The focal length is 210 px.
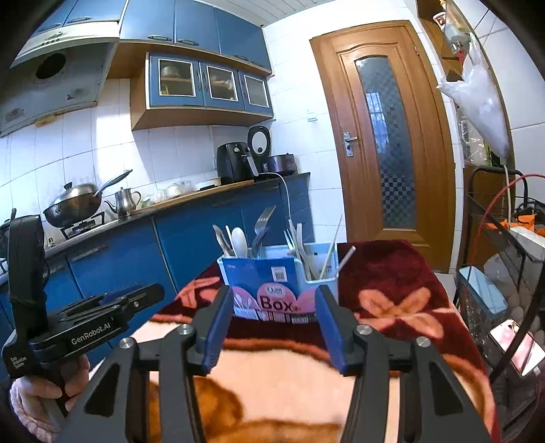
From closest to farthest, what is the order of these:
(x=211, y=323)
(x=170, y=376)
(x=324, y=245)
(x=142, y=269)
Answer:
(x=170, y=376) → (x=211, y=323) → (x=324, y=245) → (x=142, y=269)

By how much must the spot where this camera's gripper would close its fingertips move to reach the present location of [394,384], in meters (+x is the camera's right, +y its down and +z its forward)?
(0.137, 0.132, 0.033)

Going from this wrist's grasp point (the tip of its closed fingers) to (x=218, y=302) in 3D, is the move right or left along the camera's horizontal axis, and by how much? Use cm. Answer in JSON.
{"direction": "left", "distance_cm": 2.9}

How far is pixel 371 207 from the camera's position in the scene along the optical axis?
1390 millimetres

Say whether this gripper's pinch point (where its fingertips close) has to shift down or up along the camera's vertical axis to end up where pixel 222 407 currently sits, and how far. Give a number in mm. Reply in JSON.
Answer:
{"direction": "down", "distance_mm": 163}

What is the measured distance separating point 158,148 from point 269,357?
137.7 centimetres

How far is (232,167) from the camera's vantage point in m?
1.269

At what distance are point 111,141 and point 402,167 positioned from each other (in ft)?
6.139

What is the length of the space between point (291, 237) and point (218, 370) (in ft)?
0.785

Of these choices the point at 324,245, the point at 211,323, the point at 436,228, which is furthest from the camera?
the point at 436,228

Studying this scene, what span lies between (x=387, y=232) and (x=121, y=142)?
190.3cm

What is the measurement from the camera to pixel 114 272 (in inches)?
23.16

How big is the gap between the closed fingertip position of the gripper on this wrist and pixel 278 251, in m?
0.230

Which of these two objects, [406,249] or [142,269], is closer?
[406,249]

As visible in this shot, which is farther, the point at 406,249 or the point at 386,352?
the point at 406,249

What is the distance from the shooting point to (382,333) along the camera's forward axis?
0.803ft

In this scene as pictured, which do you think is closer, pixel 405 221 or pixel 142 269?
pixel 142 269

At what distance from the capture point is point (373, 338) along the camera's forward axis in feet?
0.226

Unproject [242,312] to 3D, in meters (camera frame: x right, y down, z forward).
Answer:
(-0.054, 0.136, 0.353)

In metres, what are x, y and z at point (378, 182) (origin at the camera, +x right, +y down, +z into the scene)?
(0.743, -0.381, 1.302)

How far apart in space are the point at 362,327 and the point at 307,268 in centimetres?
26.0

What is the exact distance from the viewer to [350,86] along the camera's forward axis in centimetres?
113.6

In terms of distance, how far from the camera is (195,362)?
0.208 ft

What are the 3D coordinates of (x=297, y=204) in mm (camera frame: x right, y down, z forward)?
(178, -235, 1533)

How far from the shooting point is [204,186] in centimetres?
116.2

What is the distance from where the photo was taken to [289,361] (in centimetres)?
24.0

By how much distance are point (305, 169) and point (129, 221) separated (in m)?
1.364
